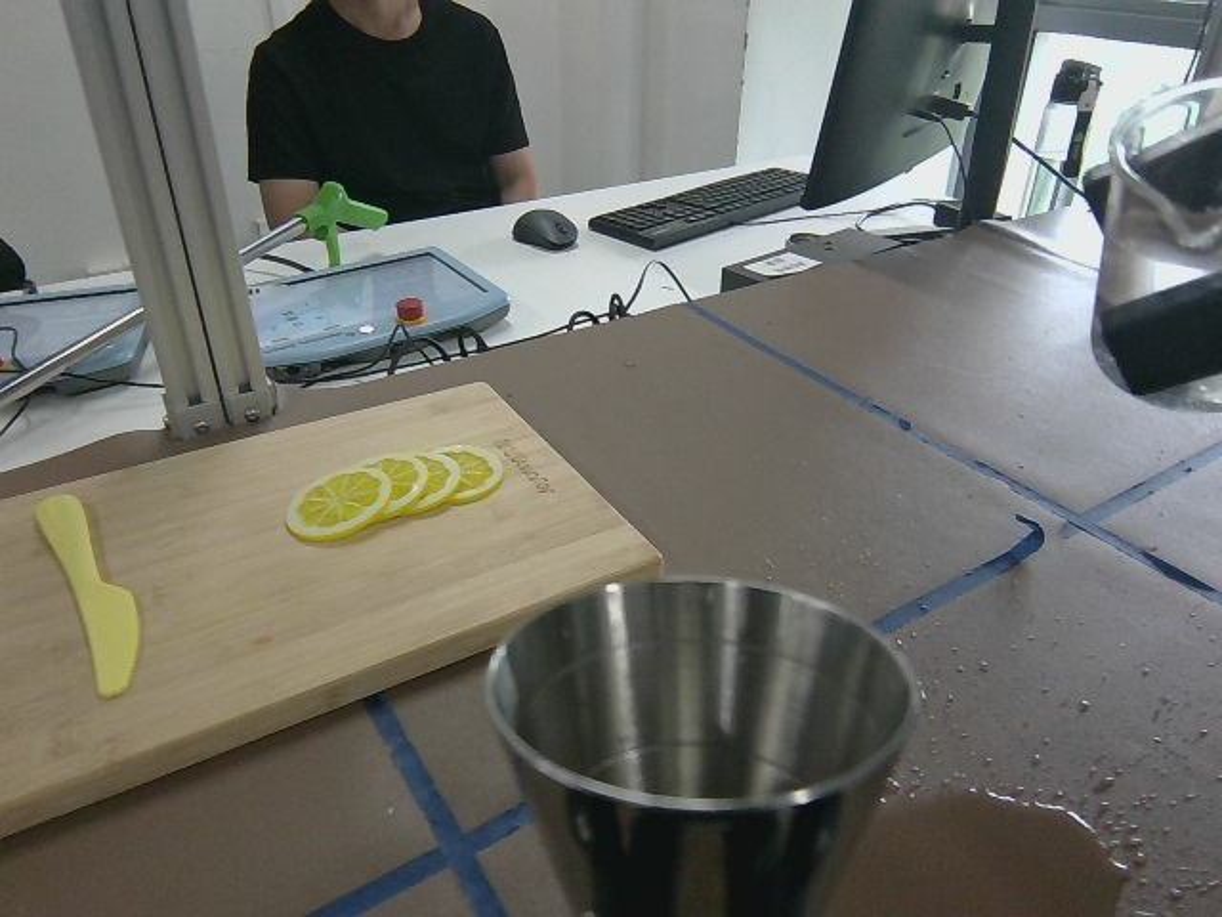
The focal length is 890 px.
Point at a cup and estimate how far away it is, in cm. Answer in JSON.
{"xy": [701, 730], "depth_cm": 16.1}
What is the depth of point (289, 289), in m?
1.022
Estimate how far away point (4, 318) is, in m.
0.951
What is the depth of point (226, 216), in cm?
54.1
